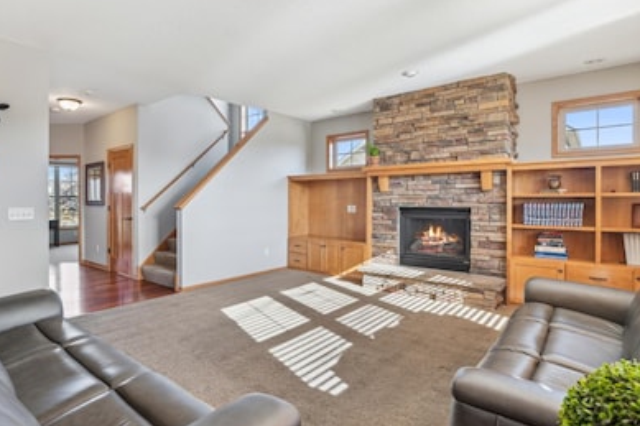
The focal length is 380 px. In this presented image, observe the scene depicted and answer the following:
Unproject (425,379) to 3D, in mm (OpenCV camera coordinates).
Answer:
(662, 1095, 2654)

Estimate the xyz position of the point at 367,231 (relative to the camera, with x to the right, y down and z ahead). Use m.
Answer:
(0.62, 0.25, 5.55)

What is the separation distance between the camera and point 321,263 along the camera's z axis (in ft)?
20.2

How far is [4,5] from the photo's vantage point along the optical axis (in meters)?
2.39

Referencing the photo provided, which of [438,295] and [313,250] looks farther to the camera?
[313,250]

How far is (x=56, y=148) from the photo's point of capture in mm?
6462

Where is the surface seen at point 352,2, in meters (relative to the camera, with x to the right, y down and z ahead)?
(0.20, -1.49, 2.66)

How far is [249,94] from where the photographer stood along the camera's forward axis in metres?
4.82

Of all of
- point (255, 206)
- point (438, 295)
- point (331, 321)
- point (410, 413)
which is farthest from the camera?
point (255, 206)

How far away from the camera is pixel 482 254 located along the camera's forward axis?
4797 millimetres

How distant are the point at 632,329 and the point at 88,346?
267 cm

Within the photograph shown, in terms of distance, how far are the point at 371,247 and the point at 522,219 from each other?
186 centimetres

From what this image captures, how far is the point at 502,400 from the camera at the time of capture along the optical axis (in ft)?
4.23

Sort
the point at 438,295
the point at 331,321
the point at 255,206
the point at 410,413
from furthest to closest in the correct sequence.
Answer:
1. the point at 255,206
2. the point at 438,295
3. the point at 331,321
4. the point at 410,413

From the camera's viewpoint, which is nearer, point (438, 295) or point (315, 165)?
point (438, 295)

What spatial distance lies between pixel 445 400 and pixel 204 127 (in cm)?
554

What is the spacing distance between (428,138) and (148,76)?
11.6 ft

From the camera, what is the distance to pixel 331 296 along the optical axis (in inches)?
180

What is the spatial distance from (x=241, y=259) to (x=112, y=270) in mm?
2253

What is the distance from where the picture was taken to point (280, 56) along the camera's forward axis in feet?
11.8

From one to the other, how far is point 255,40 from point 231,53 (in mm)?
380

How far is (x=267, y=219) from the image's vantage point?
6.07 m
